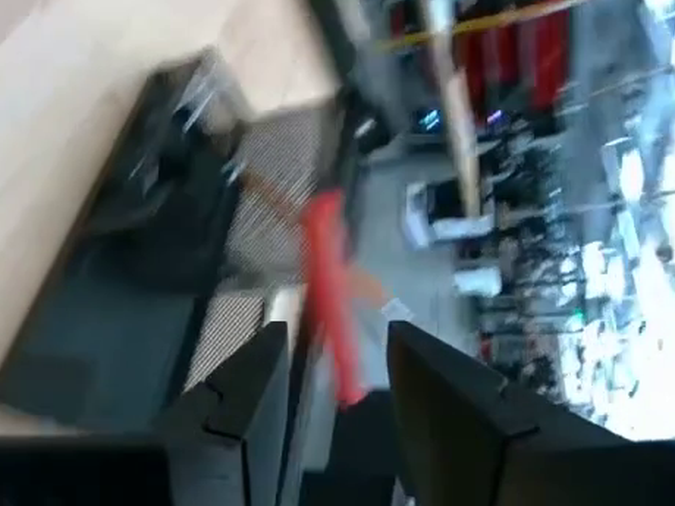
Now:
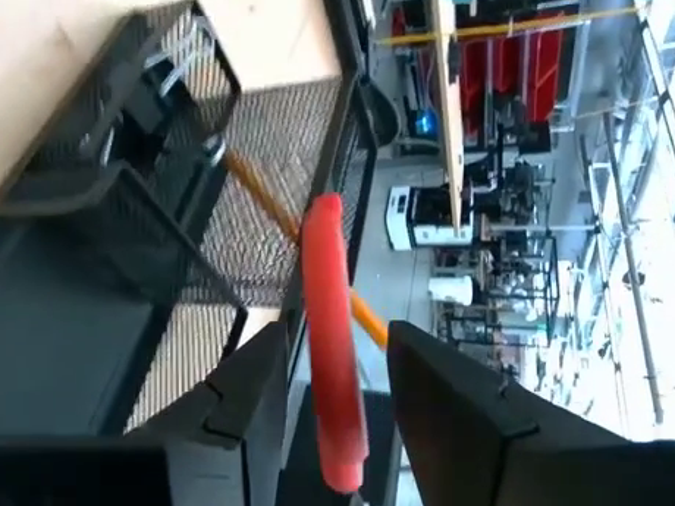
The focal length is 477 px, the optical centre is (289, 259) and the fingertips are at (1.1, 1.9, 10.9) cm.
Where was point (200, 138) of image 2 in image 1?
[217, 165]
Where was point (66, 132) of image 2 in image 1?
[121, 168]
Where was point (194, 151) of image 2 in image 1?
[214, 176]
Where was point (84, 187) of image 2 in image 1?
[135, 212]
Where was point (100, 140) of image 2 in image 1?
[142, 174]
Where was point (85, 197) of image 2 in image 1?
[136, 220]
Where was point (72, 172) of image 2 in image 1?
[126, 199]
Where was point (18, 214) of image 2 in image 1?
[92, 237]
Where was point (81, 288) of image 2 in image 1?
[138, 289]
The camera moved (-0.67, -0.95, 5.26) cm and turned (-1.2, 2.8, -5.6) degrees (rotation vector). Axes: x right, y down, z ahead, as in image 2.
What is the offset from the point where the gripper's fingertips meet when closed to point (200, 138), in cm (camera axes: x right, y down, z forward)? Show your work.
Match in image 1: (217, 165)
Lens distortion: small
With the camera's turn undone = (217, 165) rotated by (1.2, -2.8, 5.6) degrees = (203, 146)
Disparity in y = 146 - 138 = 8 px, too small to triangulate
Depth ≈ 23.2 cm
Right of the camera = (x - centre x) × depth / focal length = (200 - 289) × 23.2 / 477 = -4.3 cm
Down from the camera = (y - centre y) × depth / focal length = (138 - 259) × 23.2 / 477 = -5.9 cm
Offset = (right, down, depth) - fingertips = (-4.3, -5.9, 23.2) - (1.1, 1.9, 10.9) = (-5.4, -7.8, 12.3) cm
Between the fingers? no
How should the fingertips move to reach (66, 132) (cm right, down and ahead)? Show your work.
Match in image 1: (121, 168)
Lens distortion: small
With the camera's turn undone = (121, 168) rotated by (1.2, -2.8, 5.6) degrees = (104, 138)
Disparity in x = 104 - 66 = 38 px
Pixels from centre = 104 - 289 = -185 px
Depth = (focal length × move right - pixels from centre × move ahead) / disparity = (477 × (-0.67) - (-185) × 5.26) / 38 = (-319.59 - (-973.1)) / 38 = 653.51 / 38 = 17.2 cm
Right of the camera = (x - centre x) × depth / focal length = (66 - 289) × 17.2 / 477 = -8.0 cm
Down from the camera = (y - centre y) × depth / focal length = (132 - 259) × 17.2 / 477 = -4.6 cm
Offset = (right, down, depth) - fingertips = (-8.0, -4.6, 17.2) - (1.1, 1.9, 10.9) = (-9.1, -6.5, 6.3) cm
Between the fingers? no
